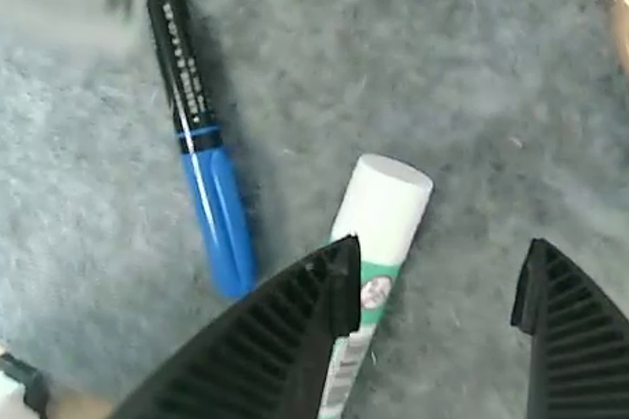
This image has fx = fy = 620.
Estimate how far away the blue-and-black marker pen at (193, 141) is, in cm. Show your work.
Real span ≈ 1.1 cm
Edges: (179, 145), (220, 135)
Apparent span = sqrt((220 - 179)^2 + (145 - 135)^2) = 42 px
Distance from the camera = focal length * real span / apparent span = 620 * 1.1 / 42 = 16.2 cm
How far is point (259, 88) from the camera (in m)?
0.166
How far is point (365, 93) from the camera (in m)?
0.162
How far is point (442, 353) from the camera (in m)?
0.172
